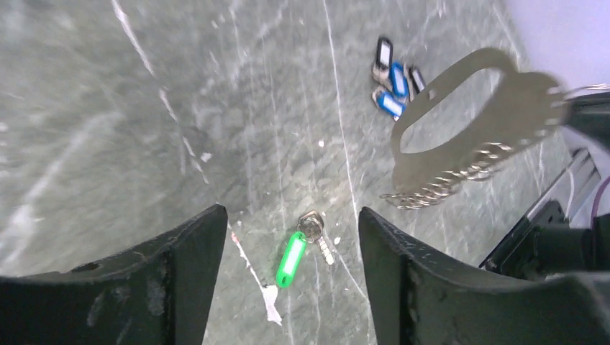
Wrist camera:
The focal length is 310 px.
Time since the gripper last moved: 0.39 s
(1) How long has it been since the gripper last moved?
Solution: 0.39 seconds
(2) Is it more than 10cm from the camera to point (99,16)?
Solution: yes
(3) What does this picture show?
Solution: Two dark gripper fingers reach over a grey, marble-like surface with a bright green item and a few small blue and black objects on it.
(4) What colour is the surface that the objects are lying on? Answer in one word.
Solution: Grey
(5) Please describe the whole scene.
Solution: A grey surface with pale, vein-like lines fills most of the view, and two dark gripper fingers come in from the bottom edge. Between the fingers lies a bright green item next to a small metallic-looking piece, and a cluster of small blue and black objects sits towards the upper right. A blurry brownish-grey shape with a large opening and a jagged edge is at the right.
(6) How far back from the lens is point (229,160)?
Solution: 26.0cm
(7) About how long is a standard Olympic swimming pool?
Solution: 50 metres
